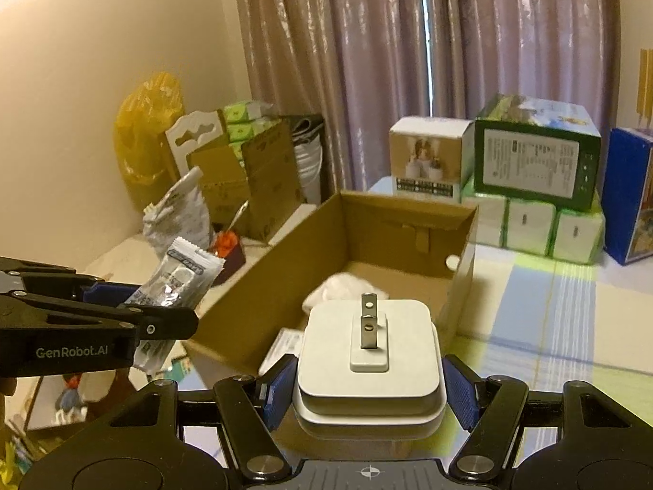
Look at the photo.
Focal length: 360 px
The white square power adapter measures 5.0 centimeters across.
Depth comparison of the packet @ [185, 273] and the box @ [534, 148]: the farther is the box.
